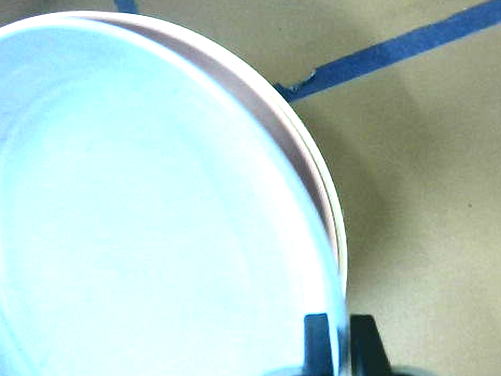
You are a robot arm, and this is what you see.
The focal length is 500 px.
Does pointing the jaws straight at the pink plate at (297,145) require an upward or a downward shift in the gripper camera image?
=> In this camera frame, the fingers aim at the pink plate at (297,145) once they move up.
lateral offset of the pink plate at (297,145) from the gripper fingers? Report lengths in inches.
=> Laterally, the pink plate at (297,145) lies away from the gripper tips by 0.6 inches to the left.
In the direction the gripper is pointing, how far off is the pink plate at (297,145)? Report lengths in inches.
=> Depth-wise, along the approach, the pink plate at (297,145) lies in front of the fingers by 1.1 inches.
